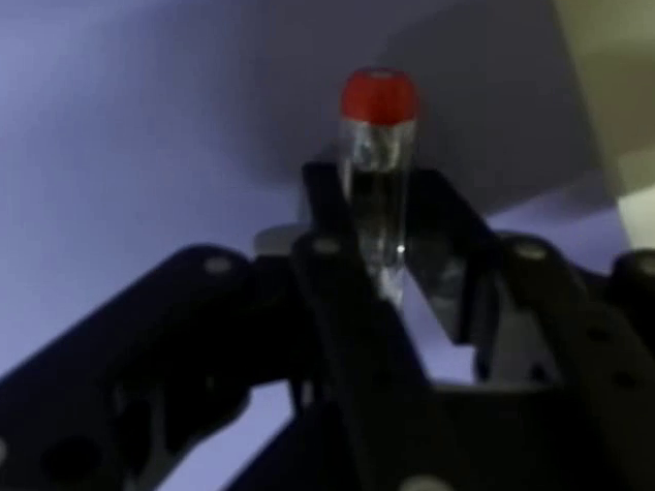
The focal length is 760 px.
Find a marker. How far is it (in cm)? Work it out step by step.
Position in the image: (379, 165)
Opposite edges: (342, 186), (407, 189)
Size in pixels = sqrt((407 - 342)^2 + (189 - 186)^2) = 65 px
True size: about 1.3 cm
Distance = focal length * true size / size in pixels = 760 * 1.3 / 65 = 15.2 cm
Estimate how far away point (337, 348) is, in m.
0.09
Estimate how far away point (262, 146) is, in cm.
17.3
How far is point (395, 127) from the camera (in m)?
0.15
